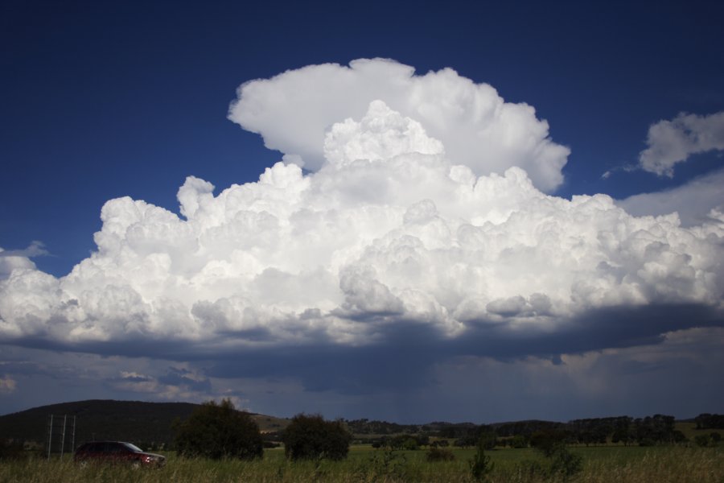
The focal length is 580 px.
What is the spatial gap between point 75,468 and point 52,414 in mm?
9631

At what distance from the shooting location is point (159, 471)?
1756 cm

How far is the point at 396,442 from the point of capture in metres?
23.2

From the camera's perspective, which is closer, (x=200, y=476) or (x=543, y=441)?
(x=200, y=476)

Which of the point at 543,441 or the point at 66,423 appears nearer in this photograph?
the point at 66,423

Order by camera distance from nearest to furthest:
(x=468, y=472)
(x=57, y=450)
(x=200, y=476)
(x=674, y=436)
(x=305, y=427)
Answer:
(x=200, y=476), (x=468, y=472), (x=57, y=450), (x=674, y=436), (x=305, y=427)

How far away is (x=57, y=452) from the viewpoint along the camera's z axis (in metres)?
25.9

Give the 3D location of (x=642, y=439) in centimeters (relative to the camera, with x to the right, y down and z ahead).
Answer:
(3560, 2518, 7375)

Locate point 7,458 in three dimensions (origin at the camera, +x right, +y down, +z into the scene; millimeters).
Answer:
(-14626, 8948, 23969)

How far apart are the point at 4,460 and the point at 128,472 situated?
9.34 meters

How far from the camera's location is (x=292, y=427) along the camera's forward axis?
2719 inches

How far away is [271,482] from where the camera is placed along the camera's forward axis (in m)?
15.6

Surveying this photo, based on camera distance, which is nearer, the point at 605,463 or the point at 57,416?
the point at 605,463

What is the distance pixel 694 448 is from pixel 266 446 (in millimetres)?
59474

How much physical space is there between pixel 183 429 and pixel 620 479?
164 feet

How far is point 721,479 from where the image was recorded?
18.3 m

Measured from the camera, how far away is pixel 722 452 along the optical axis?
26406 mm

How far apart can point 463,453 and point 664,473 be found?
194 feet

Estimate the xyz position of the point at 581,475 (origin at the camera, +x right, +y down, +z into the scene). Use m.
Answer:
(6.85, 7.31, 18.16)

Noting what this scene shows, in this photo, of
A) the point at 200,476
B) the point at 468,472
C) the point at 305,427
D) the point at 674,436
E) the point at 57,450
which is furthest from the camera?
the point at 305,427

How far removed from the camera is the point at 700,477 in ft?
60.0

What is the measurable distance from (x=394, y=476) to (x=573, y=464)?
790cm

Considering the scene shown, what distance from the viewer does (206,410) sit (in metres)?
60.6
